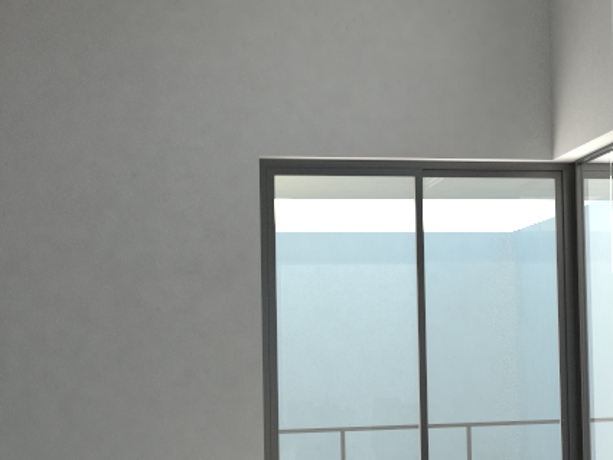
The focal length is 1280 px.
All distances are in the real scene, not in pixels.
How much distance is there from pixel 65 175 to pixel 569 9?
3153mm

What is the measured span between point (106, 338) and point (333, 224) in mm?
1523

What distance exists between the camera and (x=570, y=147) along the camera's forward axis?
25.2 ft

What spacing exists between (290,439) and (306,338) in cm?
62

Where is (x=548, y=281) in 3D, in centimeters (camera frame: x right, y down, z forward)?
(155, 33, 810)

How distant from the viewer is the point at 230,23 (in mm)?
7891

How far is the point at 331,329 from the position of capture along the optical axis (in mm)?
7881

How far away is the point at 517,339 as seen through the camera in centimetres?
803

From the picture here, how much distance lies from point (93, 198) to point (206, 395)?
52.5 inches

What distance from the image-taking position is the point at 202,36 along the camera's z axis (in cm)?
787

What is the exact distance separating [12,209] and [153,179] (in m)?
0.81

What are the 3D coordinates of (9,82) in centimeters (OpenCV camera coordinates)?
(-170, -84, 771)

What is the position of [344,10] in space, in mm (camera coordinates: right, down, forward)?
(237, -1346, 7978)

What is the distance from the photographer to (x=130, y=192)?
7.73 metres

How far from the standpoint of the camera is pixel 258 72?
7.88 metres

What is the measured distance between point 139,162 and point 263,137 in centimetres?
74

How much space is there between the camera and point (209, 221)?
306 inches

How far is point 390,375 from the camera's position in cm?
789
